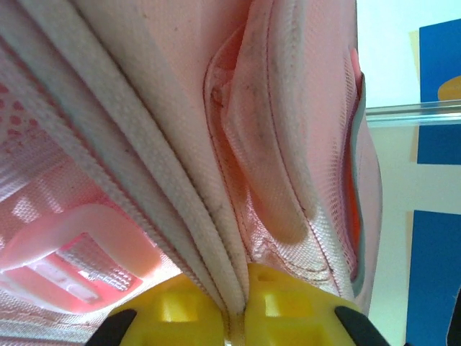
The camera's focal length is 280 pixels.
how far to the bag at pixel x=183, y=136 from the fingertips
2.2 inches
